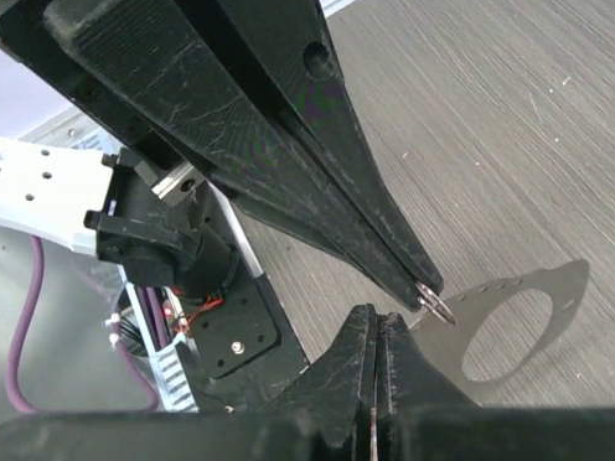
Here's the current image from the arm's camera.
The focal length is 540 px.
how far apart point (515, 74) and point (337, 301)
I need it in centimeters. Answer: 27.8
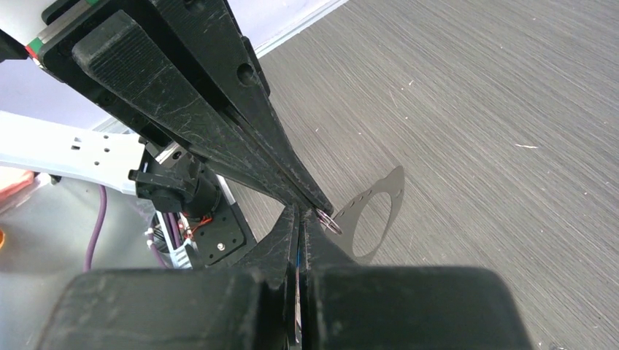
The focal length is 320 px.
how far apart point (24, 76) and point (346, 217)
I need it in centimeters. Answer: 57.5
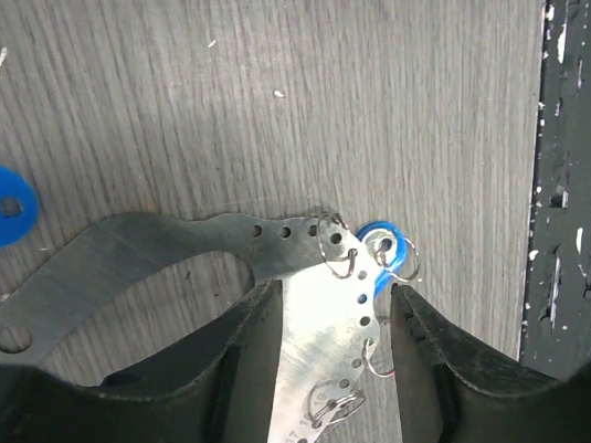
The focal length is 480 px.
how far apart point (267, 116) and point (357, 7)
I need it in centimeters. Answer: 4.4
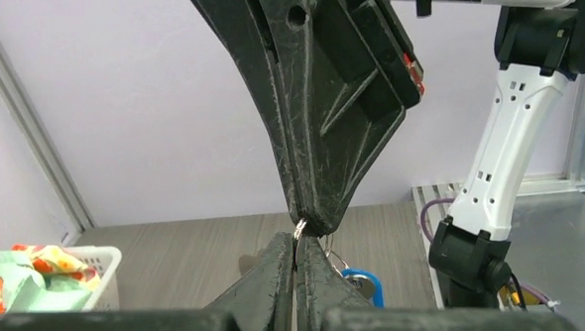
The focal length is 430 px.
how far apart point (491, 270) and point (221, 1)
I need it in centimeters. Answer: 43.6
